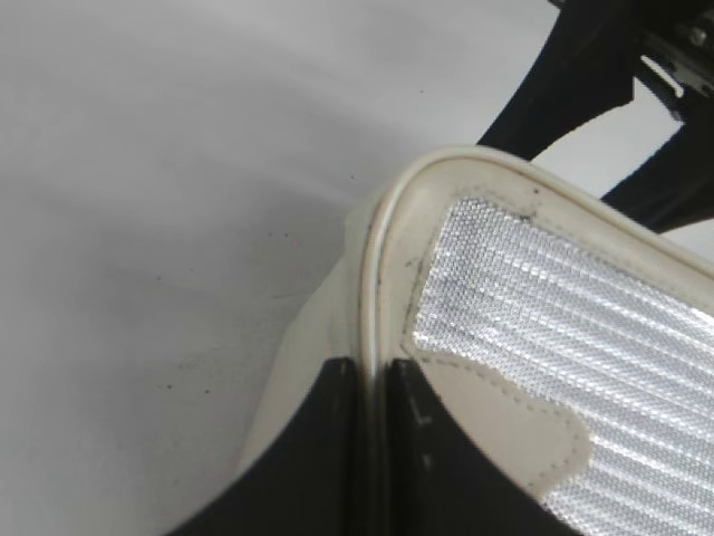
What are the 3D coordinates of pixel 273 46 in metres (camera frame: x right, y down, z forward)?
(-0.045, -0.111, 0.302)

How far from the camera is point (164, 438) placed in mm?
220

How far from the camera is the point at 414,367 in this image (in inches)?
4.42

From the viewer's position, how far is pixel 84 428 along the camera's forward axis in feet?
0.705

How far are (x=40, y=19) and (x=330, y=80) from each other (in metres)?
0.146

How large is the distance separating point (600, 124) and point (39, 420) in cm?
33.5

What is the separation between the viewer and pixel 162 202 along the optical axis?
25.5 centimetres

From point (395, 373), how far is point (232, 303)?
0.495 feet

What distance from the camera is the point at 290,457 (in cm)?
8.0

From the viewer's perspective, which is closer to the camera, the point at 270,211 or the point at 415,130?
the point at 270,211

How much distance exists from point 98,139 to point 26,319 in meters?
0.088

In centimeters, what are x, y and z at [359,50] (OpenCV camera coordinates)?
(0.2, -11.4, 31.6)

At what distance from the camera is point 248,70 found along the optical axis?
29.2 centimetres

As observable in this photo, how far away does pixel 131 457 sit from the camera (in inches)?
8.48

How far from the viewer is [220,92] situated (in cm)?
28.3

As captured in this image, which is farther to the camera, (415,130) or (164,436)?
(415,130)

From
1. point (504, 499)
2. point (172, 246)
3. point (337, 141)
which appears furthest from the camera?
point (337, 141)

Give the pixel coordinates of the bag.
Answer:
(368,269)
